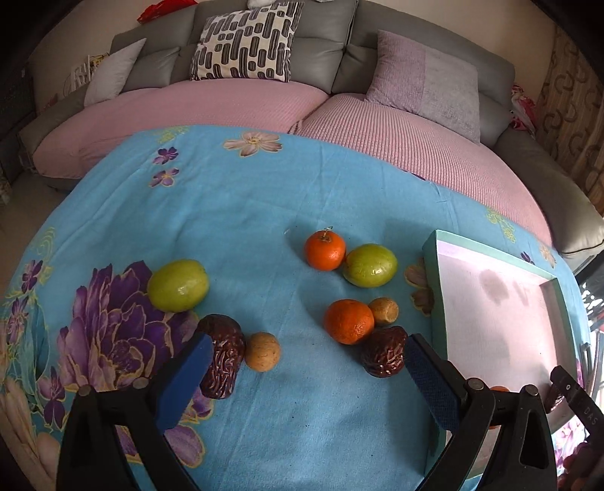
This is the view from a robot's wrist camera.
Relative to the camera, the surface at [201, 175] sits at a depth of 24.8 centimetres.
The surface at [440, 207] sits 27.5 centimetres from the camera.
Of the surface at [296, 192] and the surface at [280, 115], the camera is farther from the surface at [280, 115].
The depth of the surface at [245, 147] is 29.1 centimetres.
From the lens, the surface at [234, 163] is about 26.8 centimetres away.
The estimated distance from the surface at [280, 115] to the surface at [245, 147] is 21.1 centimetres.
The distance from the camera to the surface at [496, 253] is 20.8 centimetres.
